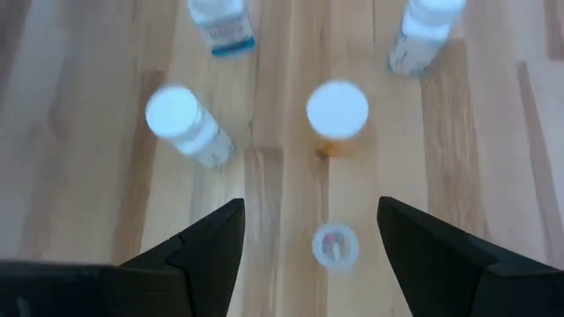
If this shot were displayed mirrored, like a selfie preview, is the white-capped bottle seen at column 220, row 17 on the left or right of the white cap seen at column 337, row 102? right
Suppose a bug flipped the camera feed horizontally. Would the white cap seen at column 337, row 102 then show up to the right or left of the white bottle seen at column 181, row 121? left
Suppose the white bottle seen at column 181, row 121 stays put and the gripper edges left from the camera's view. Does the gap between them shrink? yes
